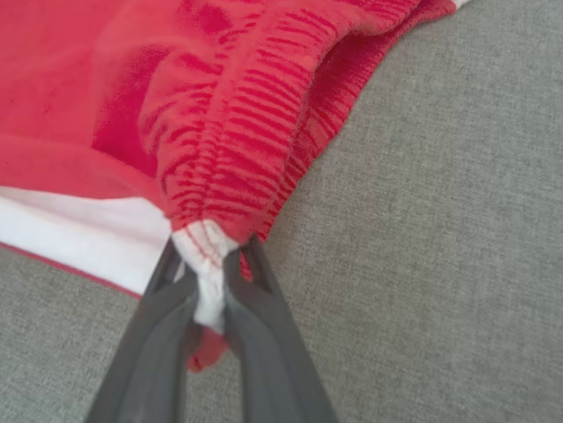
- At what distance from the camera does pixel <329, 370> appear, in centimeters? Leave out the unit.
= 12.4
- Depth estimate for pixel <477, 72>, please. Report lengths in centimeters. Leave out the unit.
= 15.9
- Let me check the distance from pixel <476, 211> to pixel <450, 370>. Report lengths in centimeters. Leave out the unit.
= 4.6
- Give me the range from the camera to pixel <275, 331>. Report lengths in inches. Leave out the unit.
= 2.7
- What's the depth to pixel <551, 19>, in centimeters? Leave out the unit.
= 17.0
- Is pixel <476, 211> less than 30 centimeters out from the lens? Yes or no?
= yes
